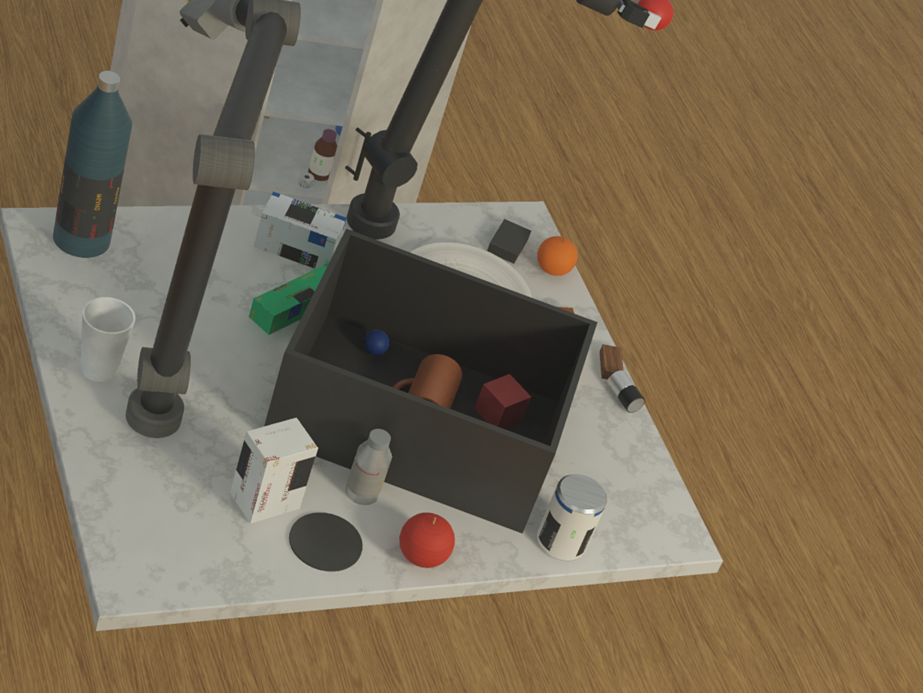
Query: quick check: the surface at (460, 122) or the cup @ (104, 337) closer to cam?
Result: the cup @ (104, 337)
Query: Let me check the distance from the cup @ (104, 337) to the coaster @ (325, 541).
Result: ~0.42 m
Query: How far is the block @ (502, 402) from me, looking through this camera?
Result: ~3.04 m
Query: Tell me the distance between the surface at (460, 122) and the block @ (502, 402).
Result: ~2.17 m
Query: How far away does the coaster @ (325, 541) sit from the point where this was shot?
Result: ~2.82 m
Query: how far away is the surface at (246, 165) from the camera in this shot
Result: ~2.46 m
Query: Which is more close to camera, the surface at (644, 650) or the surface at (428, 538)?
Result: the surface at (428, 538)
